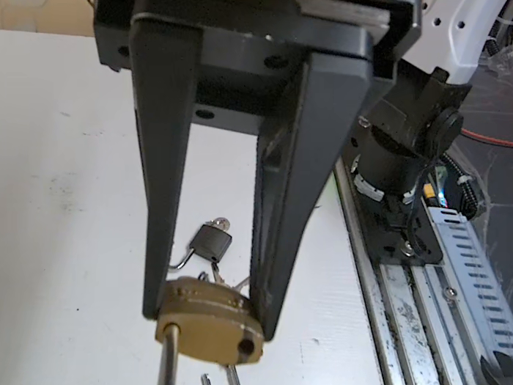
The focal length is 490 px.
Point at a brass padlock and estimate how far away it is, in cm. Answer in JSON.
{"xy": [211, 312], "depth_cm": 13.9}
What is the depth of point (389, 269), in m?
0.464
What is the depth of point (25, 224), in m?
0.473
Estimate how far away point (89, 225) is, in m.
0.478
